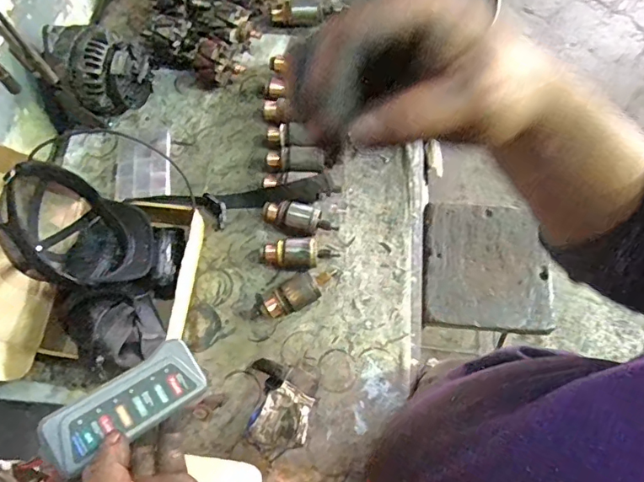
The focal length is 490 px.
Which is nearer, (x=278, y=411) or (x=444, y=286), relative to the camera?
(x=278, y=411)

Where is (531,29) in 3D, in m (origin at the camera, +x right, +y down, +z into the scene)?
(0.735, -0.741, 1.711)

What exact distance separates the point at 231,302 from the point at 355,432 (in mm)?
295

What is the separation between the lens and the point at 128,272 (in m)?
0.770

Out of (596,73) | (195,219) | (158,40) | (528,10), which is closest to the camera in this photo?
(195,219)

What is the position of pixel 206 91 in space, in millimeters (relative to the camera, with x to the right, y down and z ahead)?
(-240, -312, 1016)

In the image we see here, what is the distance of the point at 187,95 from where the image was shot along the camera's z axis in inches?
40.15

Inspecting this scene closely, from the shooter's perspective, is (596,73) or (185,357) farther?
(596,73)

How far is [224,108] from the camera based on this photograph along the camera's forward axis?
0.997 metres

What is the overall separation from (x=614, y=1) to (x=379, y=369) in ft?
5.606

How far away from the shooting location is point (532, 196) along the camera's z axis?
0.324 metres

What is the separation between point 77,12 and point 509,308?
3.562ft

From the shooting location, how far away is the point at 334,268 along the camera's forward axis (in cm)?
85.5

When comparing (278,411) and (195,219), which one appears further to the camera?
(195,219)

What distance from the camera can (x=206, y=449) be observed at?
758 mm

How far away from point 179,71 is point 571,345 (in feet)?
3.117

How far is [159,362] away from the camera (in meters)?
0.363

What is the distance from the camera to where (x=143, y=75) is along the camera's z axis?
930 mm

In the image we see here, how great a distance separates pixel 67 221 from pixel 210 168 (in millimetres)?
269

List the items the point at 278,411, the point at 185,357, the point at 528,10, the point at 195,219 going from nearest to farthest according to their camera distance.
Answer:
the point at 185,357 < the point at 278,411 < the point at 195,219 < the point at 528,10

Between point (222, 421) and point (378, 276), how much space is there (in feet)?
1.152

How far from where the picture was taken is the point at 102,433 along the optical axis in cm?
32.8

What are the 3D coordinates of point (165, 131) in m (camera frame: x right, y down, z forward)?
(-0.309, -0.218, 0.965)
